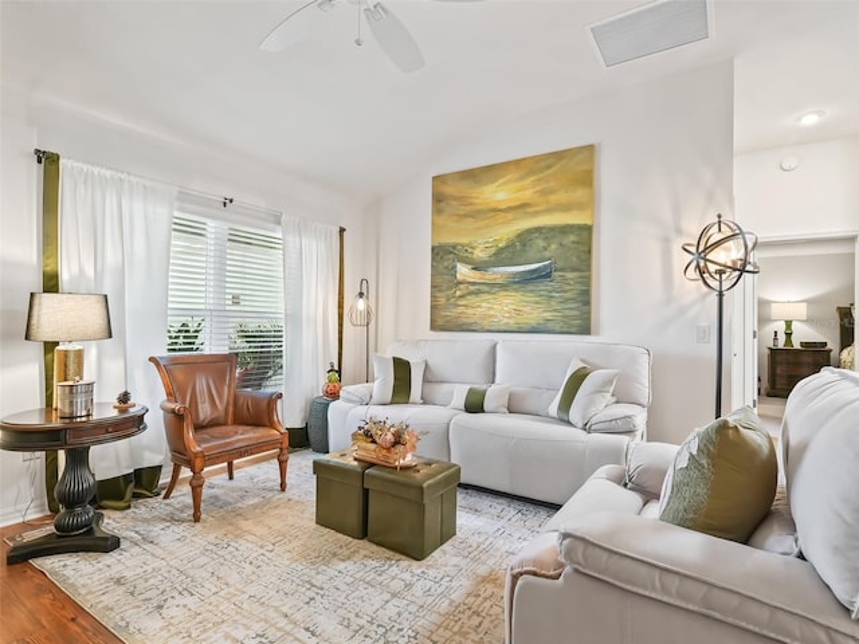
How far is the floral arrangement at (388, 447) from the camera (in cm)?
238.9
